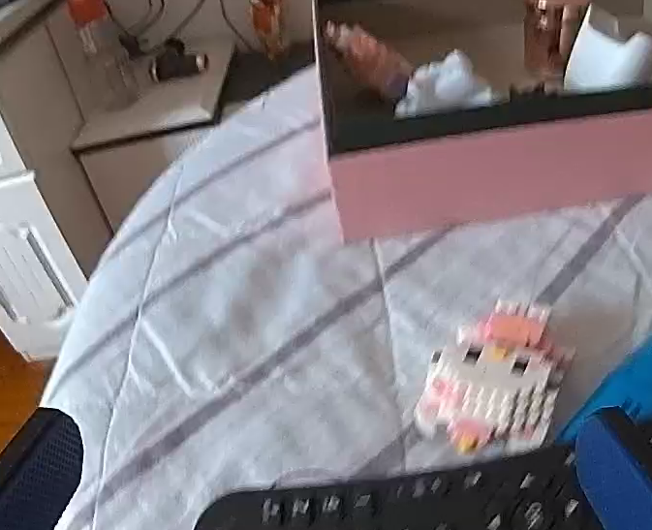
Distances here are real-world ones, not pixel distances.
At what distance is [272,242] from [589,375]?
0.495 ft

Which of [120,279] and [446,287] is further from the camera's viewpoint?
[120,279]

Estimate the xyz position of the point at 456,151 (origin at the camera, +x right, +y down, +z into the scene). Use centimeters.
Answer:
(5.4, -4.7, 24.2)

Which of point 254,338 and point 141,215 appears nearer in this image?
point 254,338

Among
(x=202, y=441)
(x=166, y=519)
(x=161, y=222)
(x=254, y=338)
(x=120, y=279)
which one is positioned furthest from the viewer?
(x=161, y=222)

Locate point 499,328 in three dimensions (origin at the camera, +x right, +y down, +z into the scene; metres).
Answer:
(0.058, 0.022, 0.193)

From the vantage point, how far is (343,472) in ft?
0.59

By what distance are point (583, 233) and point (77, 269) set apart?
1016mm

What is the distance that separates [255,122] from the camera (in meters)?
0.37

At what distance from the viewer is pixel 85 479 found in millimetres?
193

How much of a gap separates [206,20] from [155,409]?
48.87 inches

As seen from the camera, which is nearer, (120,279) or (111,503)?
(111,503)

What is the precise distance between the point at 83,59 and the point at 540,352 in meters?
1.14

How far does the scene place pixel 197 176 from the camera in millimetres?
332

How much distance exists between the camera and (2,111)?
2.783 feet

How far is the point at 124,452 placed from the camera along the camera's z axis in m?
0.20

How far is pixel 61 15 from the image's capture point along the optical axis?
3.365 ft

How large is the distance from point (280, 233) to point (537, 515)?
0.589ft

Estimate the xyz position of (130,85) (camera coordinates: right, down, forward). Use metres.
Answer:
(-0.394, -0.358, 1.119)

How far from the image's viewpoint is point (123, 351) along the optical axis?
23.6 centimetres

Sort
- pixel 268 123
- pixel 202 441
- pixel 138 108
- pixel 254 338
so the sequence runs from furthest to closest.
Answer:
1. pixel 138 108
2. pixel 268 123
3. pixel 254 338
4. pixel 202 441

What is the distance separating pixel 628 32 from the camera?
0.39 metres

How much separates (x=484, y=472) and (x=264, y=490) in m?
0.06
